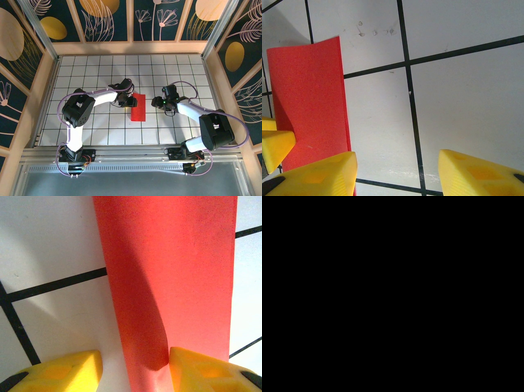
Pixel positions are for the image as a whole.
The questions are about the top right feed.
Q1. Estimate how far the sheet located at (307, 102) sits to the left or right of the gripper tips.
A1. 9.6 cm left.

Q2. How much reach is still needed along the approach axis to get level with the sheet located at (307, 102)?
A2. 8.7 cm.

